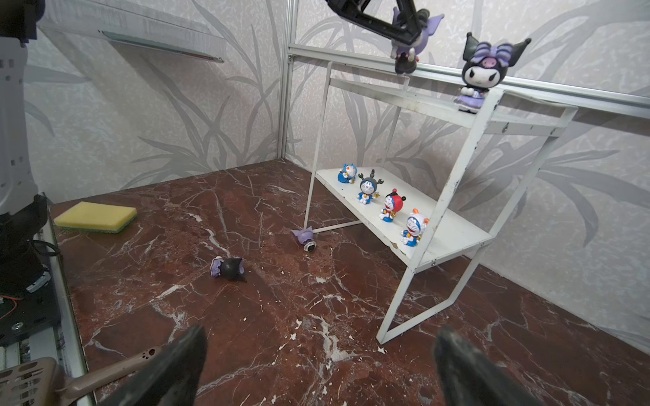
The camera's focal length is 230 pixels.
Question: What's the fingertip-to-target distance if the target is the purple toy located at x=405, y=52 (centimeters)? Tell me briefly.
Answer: Close to 27.1 cm.

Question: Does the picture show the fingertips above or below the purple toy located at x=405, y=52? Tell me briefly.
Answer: In the picture, the fingertips are below the purple toy located at x=405, y=52.

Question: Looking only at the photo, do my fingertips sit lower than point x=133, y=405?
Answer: No.

